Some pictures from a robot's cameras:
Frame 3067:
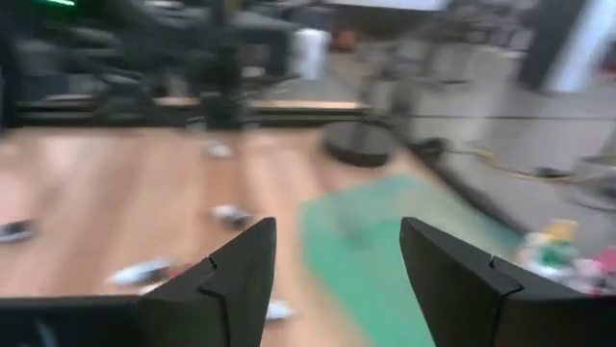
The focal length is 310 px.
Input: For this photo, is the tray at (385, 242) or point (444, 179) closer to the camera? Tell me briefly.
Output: The tray at (385, 242) is closer.
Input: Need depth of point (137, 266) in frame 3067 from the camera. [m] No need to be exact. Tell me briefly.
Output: Roughly 0.31 m from the viewpoint.
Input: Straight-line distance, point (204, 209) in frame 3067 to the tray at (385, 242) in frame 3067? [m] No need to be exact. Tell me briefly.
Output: ~0.24 m
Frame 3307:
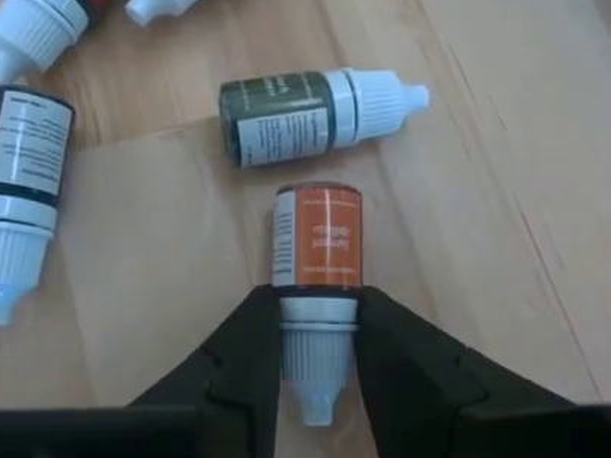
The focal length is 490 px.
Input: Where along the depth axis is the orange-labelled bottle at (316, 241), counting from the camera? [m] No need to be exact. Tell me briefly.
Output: Its depth is about 0.10 m.
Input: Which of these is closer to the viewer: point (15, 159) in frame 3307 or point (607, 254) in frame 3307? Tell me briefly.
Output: The closer one is point (15, 159) in frame 3307.
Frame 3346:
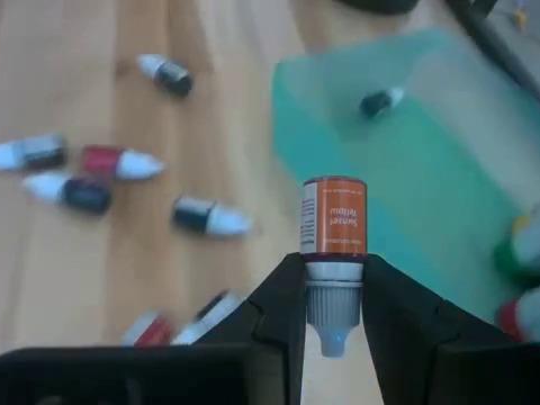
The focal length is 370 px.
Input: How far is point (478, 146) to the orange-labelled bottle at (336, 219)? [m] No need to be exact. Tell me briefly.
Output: I get 0.30 m.
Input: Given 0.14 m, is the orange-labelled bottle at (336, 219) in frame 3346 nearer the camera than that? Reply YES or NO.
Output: YES
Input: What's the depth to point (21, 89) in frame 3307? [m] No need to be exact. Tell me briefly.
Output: That's 0.09 m.
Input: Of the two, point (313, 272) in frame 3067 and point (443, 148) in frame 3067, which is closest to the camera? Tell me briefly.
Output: Closer: point (313, 272) in frame 3067
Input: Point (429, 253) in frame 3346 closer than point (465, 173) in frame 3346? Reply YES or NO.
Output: YES
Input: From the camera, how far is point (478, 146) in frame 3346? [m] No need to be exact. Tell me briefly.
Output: It's 0.33 m away.
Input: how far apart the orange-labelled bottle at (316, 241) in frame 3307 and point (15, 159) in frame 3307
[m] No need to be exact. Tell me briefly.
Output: About 0.06 m.
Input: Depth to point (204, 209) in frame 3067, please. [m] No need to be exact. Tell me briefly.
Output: That's 0.42 m.
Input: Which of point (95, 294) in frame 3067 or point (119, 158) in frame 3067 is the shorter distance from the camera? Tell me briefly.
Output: Point (95, 294) in frame 3067 is closest.
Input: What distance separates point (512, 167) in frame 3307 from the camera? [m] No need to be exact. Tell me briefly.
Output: Depth: 0.13 m.
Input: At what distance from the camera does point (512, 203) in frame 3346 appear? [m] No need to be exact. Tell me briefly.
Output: It's roughly 0.30 m from the lens.
